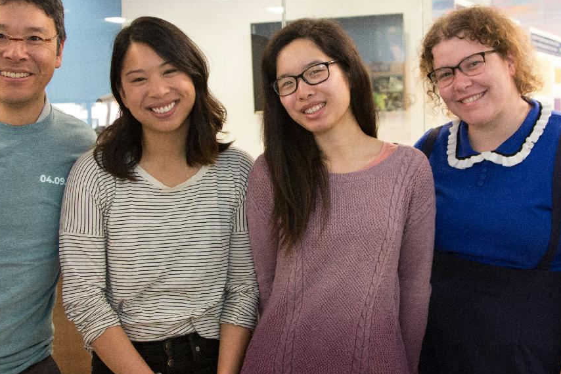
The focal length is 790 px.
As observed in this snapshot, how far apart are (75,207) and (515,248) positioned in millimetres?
853

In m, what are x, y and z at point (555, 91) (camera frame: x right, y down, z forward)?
(1.84, -0.64, 5.34)

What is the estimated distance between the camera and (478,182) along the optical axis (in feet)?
5.17

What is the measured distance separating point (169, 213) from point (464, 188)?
592 mm

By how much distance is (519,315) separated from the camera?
1.55 meters

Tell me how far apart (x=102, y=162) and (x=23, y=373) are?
0.46 metres

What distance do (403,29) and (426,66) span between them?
140 centimetres

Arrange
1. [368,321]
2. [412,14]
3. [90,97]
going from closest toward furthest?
1. [368,321]
2. [90,97]
3. [412,14]

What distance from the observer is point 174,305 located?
5.05ft

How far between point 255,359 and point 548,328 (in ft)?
1.88

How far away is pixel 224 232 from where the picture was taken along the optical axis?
1599mm

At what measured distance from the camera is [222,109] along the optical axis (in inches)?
67.7

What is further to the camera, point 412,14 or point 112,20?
point 412,14

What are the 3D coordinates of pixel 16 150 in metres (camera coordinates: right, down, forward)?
(-0.53, -0.07, 1.57)

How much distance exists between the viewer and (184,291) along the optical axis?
1547 mm

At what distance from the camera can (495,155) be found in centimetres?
155

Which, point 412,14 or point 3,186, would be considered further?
point 412,14

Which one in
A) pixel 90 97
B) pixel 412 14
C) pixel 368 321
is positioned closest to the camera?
pixel 368 321

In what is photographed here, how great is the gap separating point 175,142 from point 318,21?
380 millimetres

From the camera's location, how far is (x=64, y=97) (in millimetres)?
1936

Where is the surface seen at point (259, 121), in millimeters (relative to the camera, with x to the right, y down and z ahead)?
(-57, -178, 2144)

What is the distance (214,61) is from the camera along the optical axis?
7.32ft

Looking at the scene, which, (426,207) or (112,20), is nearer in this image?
(426,207)
